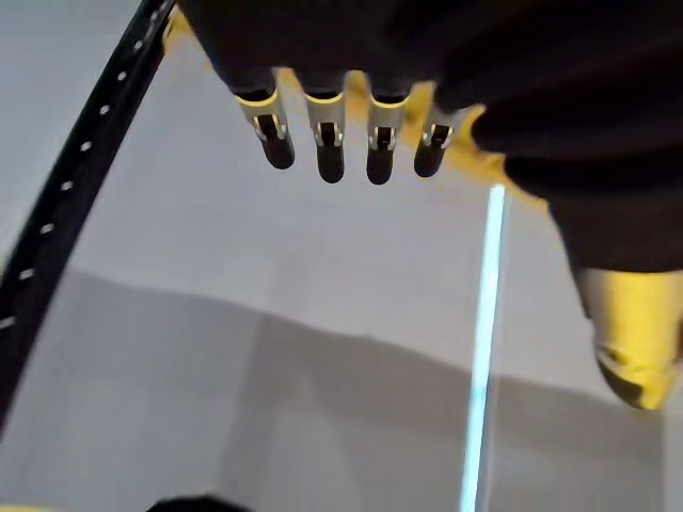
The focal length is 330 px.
Operator: the point at <612, 83> further than 20 centimetres from cam
Reply YES or NO.
Robot: NO
Operator: Figure out the depth difference between the point at <622, 256> and the closer point at <304, 42>
No need to be exact. Don't use digits.
Robot: eleven centimetres
Operator: Using depth, how far is the point at <622, 256> from the point at <612, 83>? No need to be exact. Don't use digits.
Robot: twelve centimetres
Operator: Distance, the point at <472, 99> to the point at <225, 79>? No need to be exact. Don't use digits.
Robot: six centimetres
Operator: Let me check the distance from the point at <304, 42> to the point at <570, 74>. No need to be exact. Don't use digits.
Robot: seven centimetres
Operator: From where this photo was taken, how far away is the point at <570, 74>? No need to be exact. Don't use digits.
Robot: nine centimetres
Operator: Please tell me the depth of the point at <590, 34> as seen from the camera. No need to be exact. Don't use digits.
Robot: six centimetres
Operator: how about the point at <472, 99>, is it farther than 6 centimetres from the camera
Reply YES or NO.
Robot: YES
